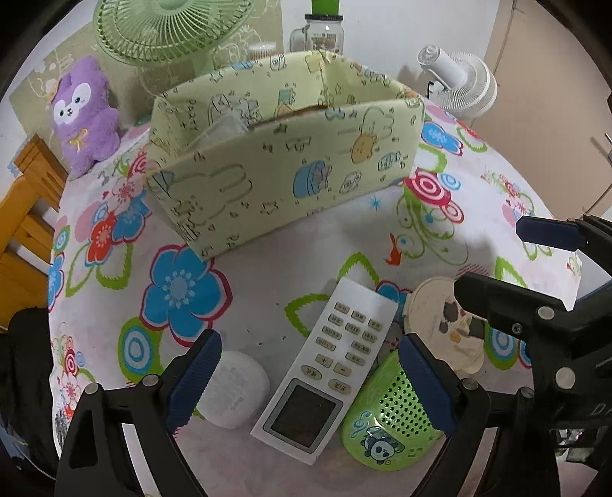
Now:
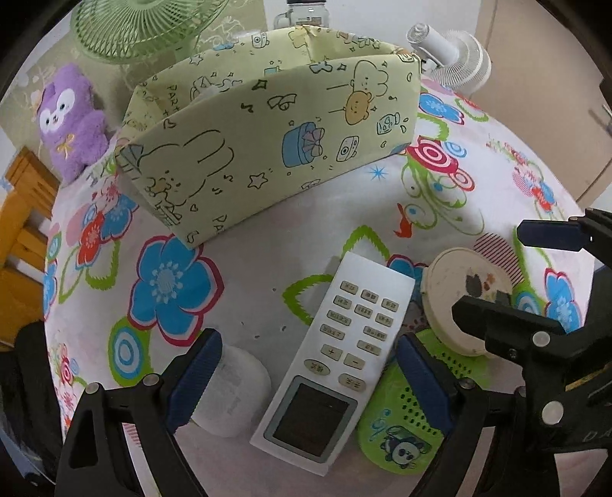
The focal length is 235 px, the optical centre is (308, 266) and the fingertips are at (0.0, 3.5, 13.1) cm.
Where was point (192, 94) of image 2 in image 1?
[209, 110]
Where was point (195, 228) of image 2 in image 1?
[210, 244]
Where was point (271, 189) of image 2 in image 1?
[280, 214]
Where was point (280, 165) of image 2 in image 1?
[290, 196]
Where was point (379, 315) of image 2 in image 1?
[365, 333]
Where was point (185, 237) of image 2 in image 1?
[200, 251]
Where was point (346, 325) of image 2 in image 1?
[337, 339]
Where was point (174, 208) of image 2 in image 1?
[194, 227]
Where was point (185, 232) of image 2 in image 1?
[201, 247]
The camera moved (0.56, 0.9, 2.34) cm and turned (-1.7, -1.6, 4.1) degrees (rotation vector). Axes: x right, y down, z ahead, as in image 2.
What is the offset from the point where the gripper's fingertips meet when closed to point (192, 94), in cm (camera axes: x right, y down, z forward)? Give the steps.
Match in image 1: (209, 110)
Lens distortion: too large to triangulate
Depth ≈ 16.3 cm
Right of the camera ≈ -11.4 cm
Down from the camera ≈ -16.9 cm
Offset = (right, down, depth) - fingertips = (-11.4, -16.9, 16.3) - (0.0, 3.5, 13.1) = (-11.4, -20.4, 3.2) cm
Between the fingers? no
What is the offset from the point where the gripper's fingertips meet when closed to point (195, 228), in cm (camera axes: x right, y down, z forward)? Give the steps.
Match in image 1: (210, 244)
Lens distortion: too large to triangulate
Depth ≈ 14.1 cm
Right of the camera ≈ -7.5 cm
Down from the camera ≈ -2.5 cm
Offset = (right, down, depth) - fingertips = (-7.5, -2.5, 14.1) - (0.0, 3.5, 13.1) = (-7.5, -6.0, 1.0) cm
Between the fingers? no
